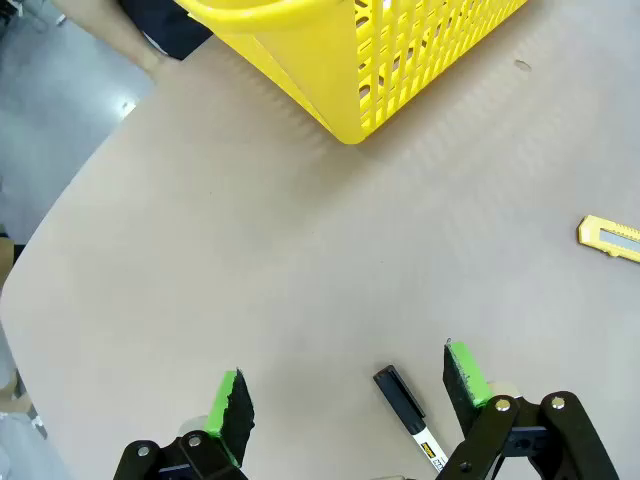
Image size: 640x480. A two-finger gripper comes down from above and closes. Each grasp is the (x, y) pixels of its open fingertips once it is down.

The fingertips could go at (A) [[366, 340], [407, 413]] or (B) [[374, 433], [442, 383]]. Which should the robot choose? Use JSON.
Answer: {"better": "B", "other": "finger_hits_object"}

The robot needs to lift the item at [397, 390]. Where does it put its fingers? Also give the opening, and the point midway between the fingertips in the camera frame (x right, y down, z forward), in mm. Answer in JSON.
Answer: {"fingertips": [[365, 420], [446, 385]], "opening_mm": 61, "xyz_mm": [60, 110, 224]}

